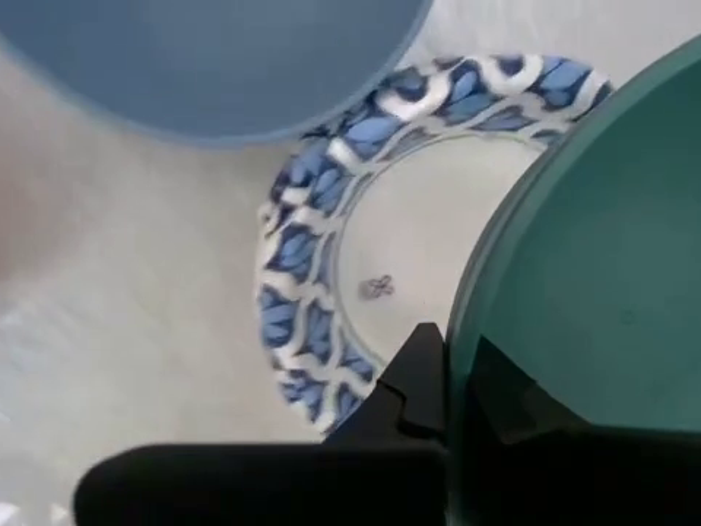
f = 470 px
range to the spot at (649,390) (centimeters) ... 12.1
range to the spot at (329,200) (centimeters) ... 17.2
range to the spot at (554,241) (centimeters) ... 10.6
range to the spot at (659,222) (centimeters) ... 11.1
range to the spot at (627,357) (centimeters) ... 11.9
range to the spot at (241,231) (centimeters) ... 22.8
